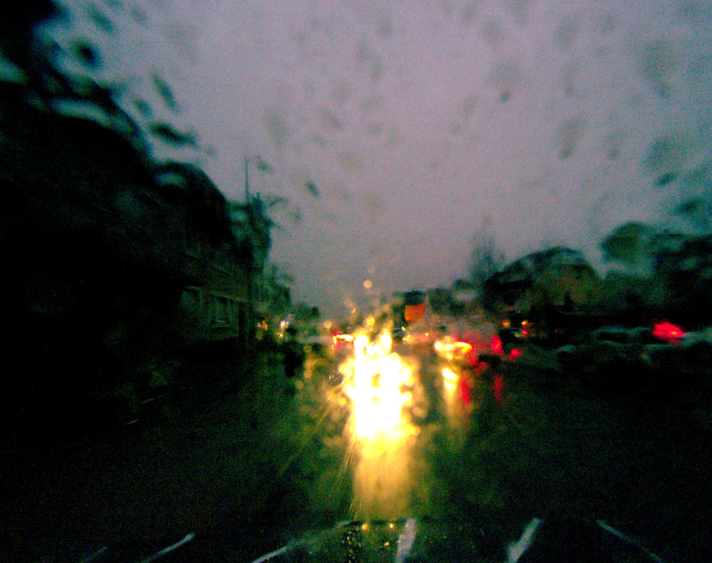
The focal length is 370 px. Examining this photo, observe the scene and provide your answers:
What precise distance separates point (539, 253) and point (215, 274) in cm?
4236

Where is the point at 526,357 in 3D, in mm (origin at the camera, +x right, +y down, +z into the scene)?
(8576, 3726, 17215)

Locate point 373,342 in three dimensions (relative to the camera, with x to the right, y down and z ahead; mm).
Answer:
(1024, 3462, 20712)

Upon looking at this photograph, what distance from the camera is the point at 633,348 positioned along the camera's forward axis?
9.12 meters

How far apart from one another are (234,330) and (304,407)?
16071 mm

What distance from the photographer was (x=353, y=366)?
57.5 feet

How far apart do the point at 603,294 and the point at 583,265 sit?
15.8ft

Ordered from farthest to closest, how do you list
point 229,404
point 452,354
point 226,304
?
point 226,304, point 452,354, point 229,404

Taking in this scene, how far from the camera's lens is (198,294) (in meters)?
17.7

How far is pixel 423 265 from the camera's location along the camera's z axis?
126 ft

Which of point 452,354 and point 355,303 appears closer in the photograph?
point 452,354

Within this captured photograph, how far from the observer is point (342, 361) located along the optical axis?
64.7 ft

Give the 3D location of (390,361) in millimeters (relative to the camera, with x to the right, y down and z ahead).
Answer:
(1923, 4391, 20059)

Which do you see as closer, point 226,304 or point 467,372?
point 467,372

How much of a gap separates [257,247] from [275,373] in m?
6.71

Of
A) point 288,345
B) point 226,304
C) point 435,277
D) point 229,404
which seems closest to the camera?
point 229,404

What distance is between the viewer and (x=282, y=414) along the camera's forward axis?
24.2 ft

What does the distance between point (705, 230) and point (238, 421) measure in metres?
10.7

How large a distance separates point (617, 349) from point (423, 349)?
24.8 metres

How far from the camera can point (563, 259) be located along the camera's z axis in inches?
1680

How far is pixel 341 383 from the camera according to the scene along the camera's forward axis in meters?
11.6

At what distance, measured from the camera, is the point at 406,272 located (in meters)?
38.4
